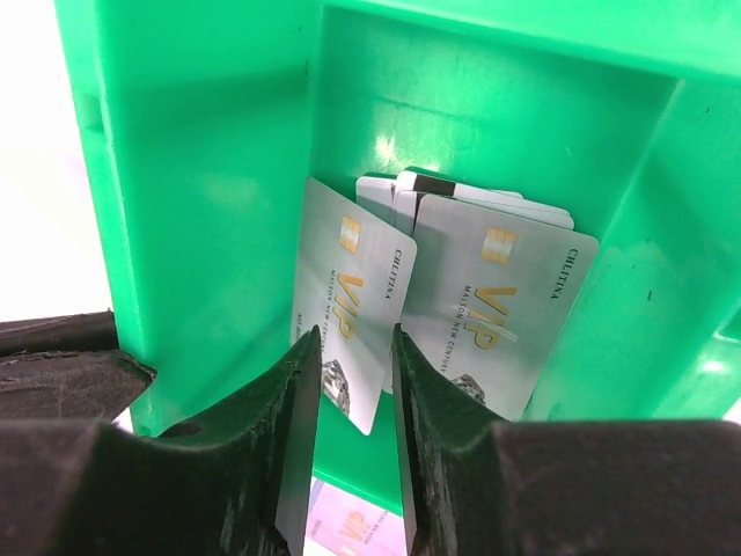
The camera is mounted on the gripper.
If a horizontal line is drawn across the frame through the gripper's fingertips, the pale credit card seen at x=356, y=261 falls above it.
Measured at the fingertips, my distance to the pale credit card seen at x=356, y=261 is 0.026 metres.
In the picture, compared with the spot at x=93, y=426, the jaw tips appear higher.
